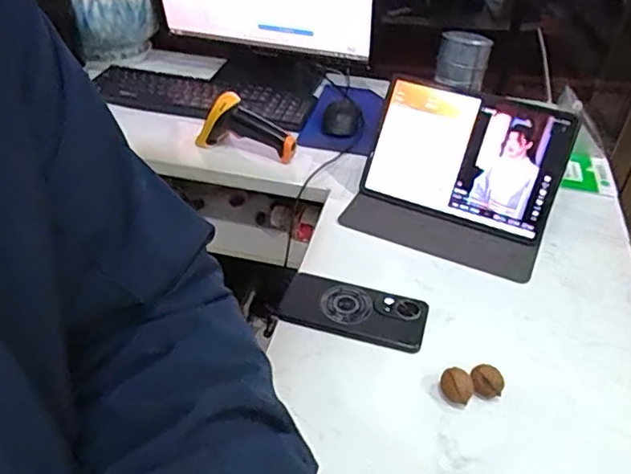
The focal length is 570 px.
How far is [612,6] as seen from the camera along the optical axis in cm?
249.6

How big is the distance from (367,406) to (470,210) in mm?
343

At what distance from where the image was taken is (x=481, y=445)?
0.538 metres

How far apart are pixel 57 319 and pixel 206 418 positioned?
0.075m

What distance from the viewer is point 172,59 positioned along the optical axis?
1.110 m

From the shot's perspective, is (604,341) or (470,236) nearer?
(604,341)

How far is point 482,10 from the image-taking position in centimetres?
162.1

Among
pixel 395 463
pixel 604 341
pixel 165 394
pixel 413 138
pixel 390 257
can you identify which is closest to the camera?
pixel 165 394

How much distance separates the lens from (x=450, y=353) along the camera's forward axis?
62.9cm

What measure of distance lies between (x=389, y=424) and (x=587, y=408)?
0.203 meters

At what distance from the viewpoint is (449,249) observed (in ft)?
2.474

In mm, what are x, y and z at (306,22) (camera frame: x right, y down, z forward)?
(-17, -384, 1025)

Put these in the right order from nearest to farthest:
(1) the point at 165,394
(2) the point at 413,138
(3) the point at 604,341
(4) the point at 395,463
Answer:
(1) the point at 165,394 → (4) the point at 395,463 → (3) the point at 604,341 → (2) the point at 413,138

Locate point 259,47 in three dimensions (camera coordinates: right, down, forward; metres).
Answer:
(-0.103, -0.350, 1.061)

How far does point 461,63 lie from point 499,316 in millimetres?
497

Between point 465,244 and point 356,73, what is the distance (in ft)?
1.719

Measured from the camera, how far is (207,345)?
27.1 cm

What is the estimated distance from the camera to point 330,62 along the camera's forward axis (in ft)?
3.739

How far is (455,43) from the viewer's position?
962 millimetres

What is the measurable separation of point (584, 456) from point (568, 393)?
0.225ft

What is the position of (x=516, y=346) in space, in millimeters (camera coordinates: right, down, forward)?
(222, 121, 633)

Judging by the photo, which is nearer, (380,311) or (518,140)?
(380,311)
